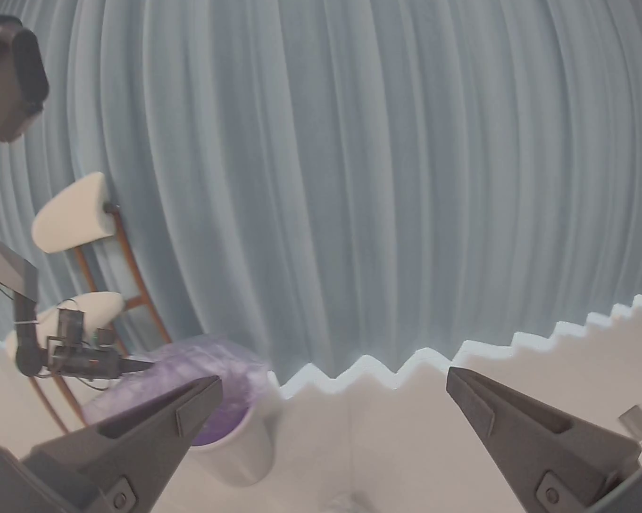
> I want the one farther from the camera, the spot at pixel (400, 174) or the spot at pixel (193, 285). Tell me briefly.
The spot at pixel (193, 285), it's more distant.
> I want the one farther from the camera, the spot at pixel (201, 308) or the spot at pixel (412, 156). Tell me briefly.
The spot at pixel (201, 308), it's more distant.
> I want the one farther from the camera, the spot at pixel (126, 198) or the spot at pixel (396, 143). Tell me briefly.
The spot at pixel (126, 198), it's more distant.
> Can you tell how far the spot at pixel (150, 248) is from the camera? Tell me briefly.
It's roughly 69.5 centimetres from the lens.
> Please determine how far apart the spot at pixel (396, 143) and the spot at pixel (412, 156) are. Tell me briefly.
About 5.0 centimetres apart.
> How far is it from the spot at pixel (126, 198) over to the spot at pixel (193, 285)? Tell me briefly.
The distance is about 34.3 centimetres.
